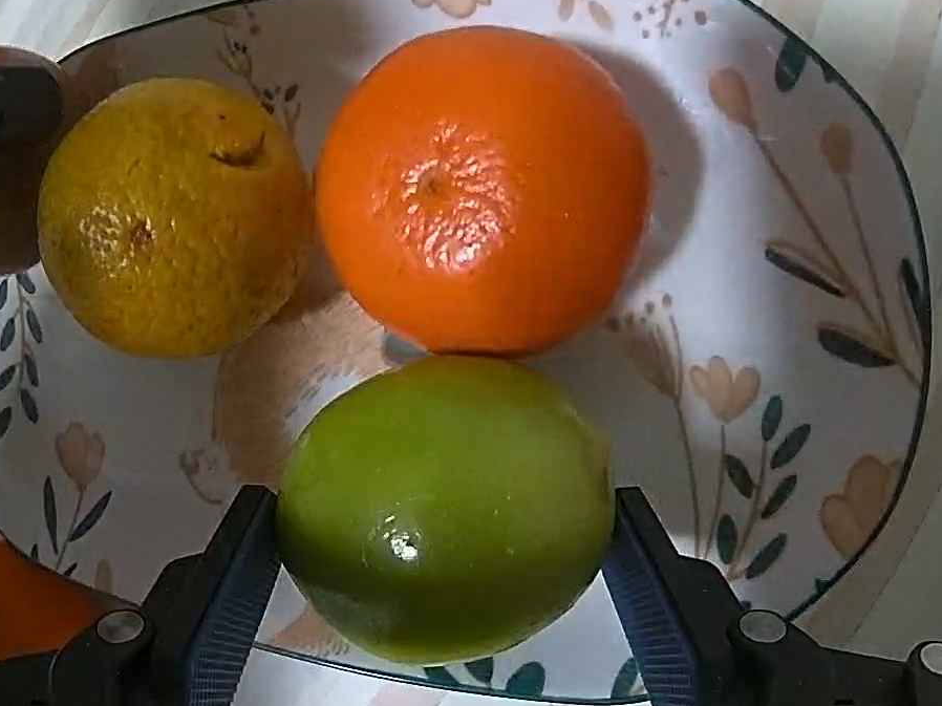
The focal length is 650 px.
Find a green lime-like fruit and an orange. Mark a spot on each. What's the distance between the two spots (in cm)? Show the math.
Green lime-like fruit: at (444, 501), depth ≈ 8.8 cm
Orange: at (486, 187), depth ≈ 9.7 cm
Offset in the image plane ≈ 4.6 cm
Depth offset = 9.7 - 8.8 = 0.9 cm
Total distance = √(offset in the image plane² + depth offset²) = √(4.6² + 0.9²) = 4.7 cm
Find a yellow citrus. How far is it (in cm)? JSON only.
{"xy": [171, 218], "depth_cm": 10.8}
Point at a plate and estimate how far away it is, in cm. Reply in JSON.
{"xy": [706, 61], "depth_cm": 12.3}
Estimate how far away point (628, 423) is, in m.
0.135
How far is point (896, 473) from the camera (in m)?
0.098
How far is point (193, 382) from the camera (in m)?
0.166
